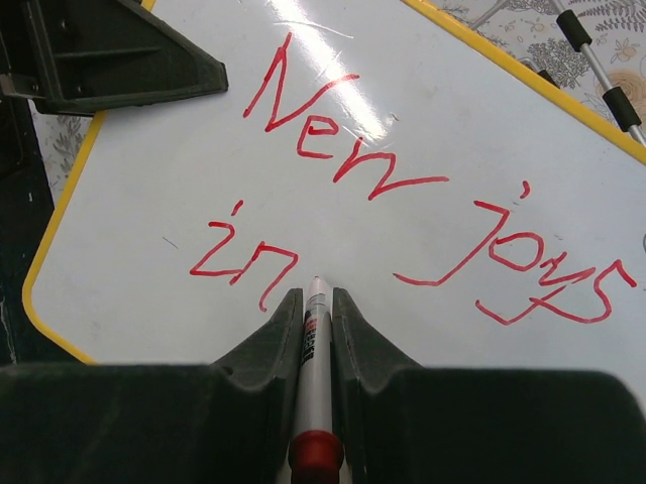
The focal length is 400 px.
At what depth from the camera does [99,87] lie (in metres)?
0.198

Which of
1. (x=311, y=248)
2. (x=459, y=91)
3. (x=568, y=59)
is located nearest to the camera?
(x=459, y=91)

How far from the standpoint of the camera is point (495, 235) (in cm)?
18.8

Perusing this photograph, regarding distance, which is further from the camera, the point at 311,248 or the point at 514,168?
the point at 311,248

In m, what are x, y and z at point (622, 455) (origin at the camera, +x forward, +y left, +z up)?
(0.030, -0.023, -0.016)

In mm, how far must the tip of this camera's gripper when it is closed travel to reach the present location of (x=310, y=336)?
39

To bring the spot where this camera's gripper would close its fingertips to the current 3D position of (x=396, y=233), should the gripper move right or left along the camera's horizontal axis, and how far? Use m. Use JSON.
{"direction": "right", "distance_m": 0.037}

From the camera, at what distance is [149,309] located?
23.1cm

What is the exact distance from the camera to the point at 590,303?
18.5 cm

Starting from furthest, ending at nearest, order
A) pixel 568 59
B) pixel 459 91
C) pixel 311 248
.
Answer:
1. pixel 568 59
2. pixel 311 248
3. pixel 459 91

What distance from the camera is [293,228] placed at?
0.206 m

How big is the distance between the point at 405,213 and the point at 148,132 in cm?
14.1

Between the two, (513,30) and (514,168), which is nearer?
(514,168)

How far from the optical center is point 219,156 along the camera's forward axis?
0.206 meters

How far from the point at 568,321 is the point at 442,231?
74 mm

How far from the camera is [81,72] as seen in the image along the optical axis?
19.6 cm

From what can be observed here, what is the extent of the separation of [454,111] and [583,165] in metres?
0.062

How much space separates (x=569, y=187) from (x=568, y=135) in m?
0.023

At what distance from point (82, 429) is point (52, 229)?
9.73 inches

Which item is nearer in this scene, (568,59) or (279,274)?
(279,274)

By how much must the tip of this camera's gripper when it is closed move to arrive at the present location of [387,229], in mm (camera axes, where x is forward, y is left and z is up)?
(48, -33, 28)

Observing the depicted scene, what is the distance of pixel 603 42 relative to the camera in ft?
1.201

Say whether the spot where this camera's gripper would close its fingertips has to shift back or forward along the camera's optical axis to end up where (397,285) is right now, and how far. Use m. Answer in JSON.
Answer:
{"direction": "forward", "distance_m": 0.052}

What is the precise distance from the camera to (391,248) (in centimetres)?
19.9

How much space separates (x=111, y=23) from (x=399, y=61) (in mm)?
139

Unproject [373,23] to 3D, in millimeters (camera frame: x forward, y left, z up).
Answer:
(181, -23, 103)

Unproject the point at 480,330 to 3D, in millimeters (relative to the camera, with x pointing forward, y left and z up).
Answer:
(198, -79, -42)
